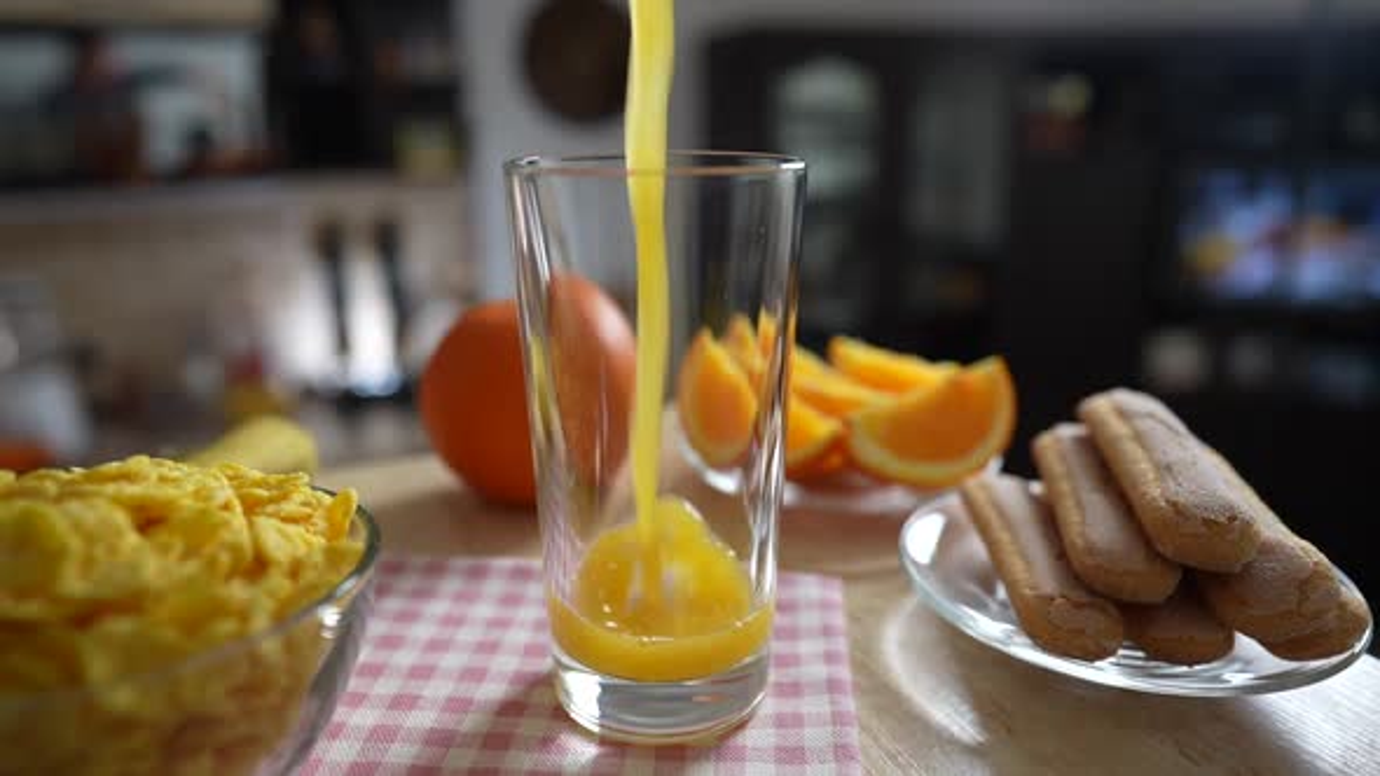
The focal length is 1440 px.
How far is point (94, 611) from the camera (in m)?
0.315
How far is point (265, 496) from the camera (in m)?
0.362
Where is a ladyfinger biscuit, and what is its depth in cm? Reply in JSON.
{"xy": [1273, 580], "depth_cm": 38.1}
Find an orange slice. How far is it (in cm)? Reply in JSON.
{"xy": [939, 428], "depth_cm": 53.0}
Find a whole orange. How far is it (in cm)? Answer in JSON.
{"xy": [499, 391], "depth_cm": 52.7}
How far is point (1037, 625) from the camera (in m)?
0.392
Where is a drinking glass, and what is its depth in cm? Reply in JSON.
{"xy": [712, 545], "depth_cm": 39.7}
